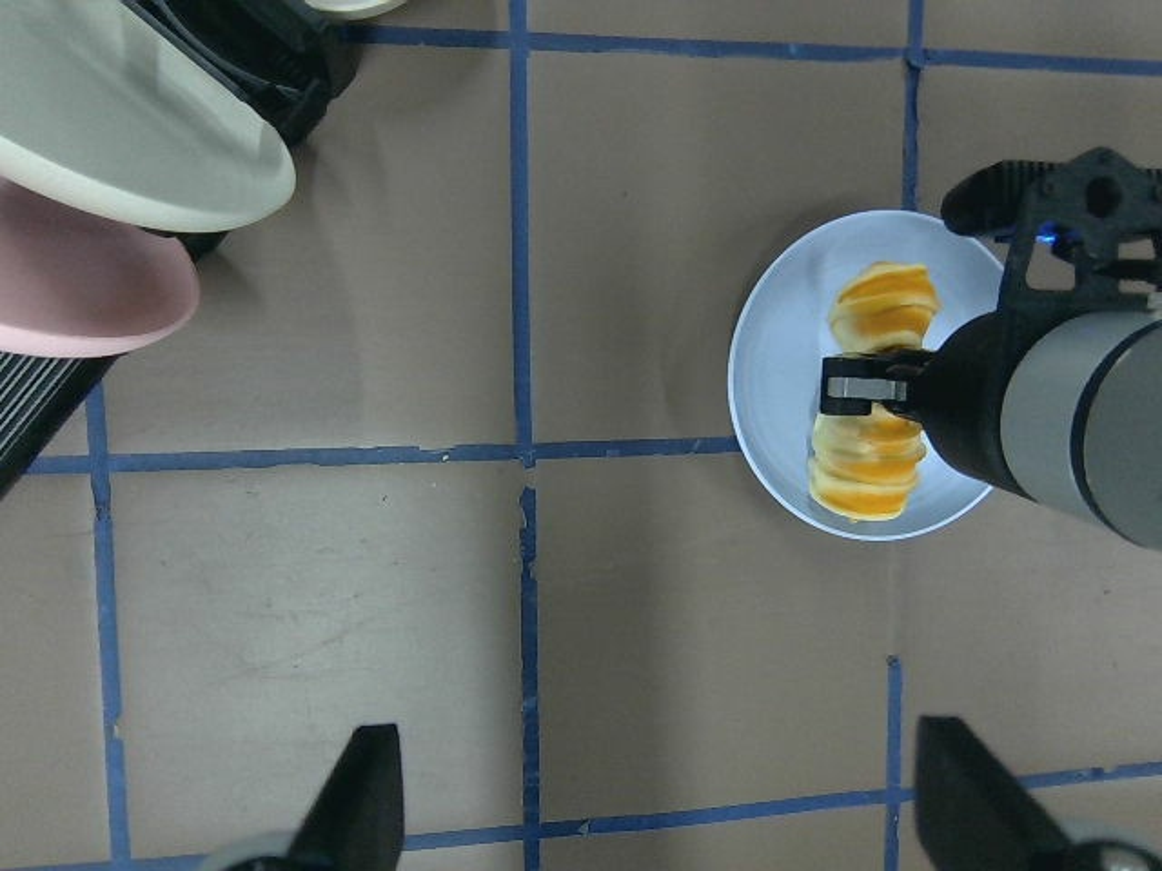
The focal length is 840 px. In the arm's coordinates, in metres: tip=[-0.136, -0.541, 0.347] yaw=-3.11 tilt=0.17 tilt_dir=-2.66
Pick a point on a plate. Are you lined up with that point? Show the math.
Plate: at (781, 345)
Spot straight below the gripper: (522, 512)
Gap right in the image ≈ 0.161 m
Gap up in the image ≈ 0.098 m
Image right, in the arm's axes = (cos(yaw), sin(yaw)) = (cos(-3.11), sin(-3.11)) = (-1.000, -0.032)
Image up, in the arm's axes = (-sin(yaw), cos(yaw)) = (0.032, -1.000)
Move = gap right × image right + gap up × image up = 0.161 × (-1.000, -0.032) + 0.098 × (0.032, -1.000) = (-0.158, -0.103) m
New position = tip + move = (-0.136, -0.541) + (-0.158, -0.103) = (-0.294, -0.644) m
Distance to move = √((-0.158)² + (-0.103)²) = 0.189 m
Lined up (within 0.02 m)? 0.189 ≥ 0.02, so no
